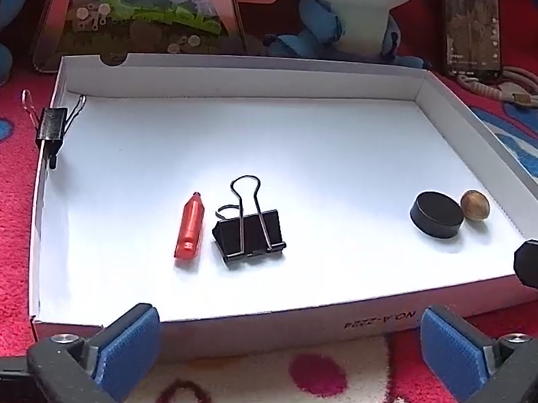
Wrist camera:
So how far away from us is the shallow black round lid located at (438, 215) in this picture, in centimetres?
30 centimetres

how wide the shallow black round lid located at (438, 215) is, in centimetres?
3 centimetres

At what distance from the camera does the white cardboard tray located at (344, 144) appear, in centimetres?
36 centimetres

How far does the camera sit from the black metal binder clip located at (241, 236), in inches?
10 inches

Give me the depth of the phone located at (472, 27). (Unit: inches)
20 inches

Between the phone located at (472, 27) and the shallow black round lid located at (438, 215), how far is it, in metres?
0.31 metres

